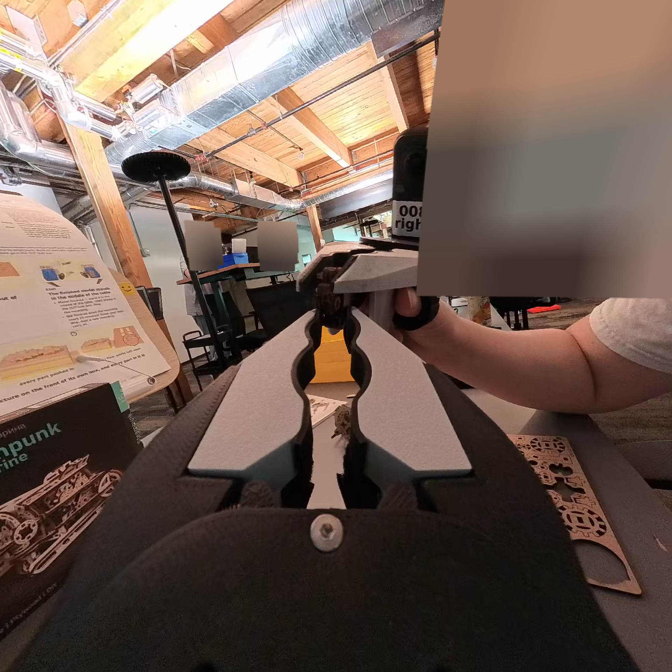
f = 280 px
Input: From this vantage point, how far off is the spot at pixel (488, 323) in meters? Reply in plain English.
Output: Roughly 0.9 m from the viewpoint.
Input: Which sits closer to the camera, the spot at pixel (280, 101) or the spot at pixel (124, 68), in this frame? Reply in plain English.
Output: The spot at pixel (124, 68) is closer to the camera.
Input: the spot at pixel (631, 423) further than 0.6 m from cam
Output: yes
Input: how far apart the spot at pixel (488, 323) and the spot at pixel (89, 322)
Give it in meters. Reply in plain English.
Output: roughly 1.0 m
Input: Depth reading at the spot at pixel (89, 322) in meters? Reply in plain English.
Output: It's roughly 0.4 m from the lens.
